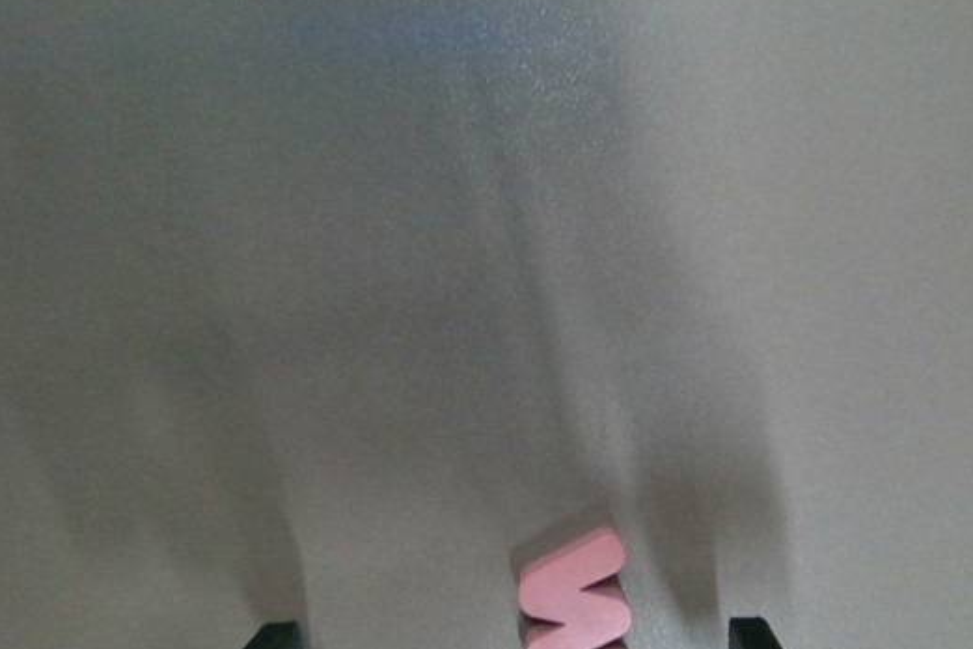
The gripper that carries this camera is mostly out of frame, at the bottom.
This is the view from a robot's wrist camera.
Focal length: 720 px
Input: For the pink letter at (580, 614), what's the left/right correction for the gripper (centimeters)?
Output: 1.4 centimeters right.
